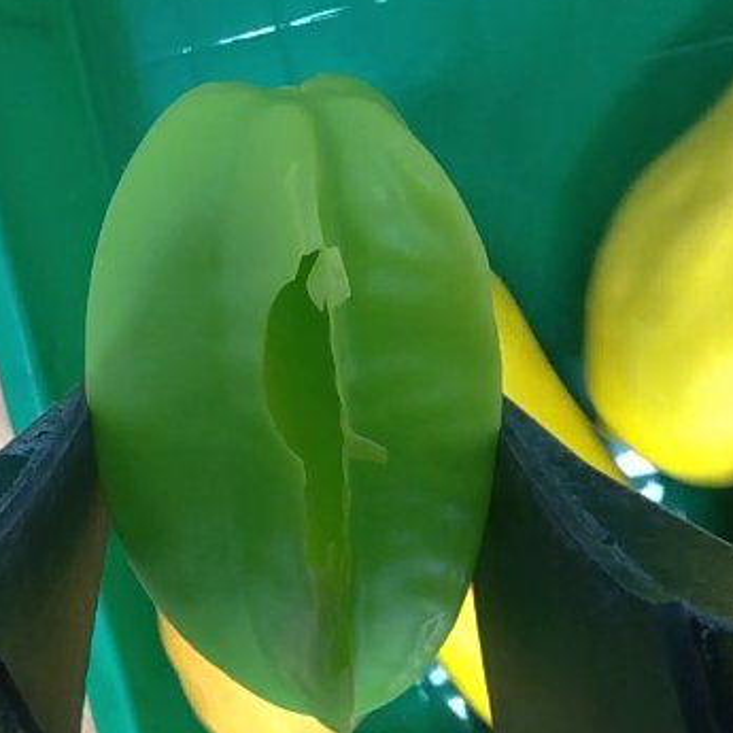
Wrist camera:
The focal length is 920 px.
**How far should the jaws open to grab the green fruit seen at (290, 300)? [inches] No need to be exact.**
2 in

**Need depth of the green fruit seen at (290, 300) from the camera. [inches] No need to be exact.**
4 in

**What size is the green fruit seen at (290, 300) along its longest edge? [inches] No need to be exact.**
3 in

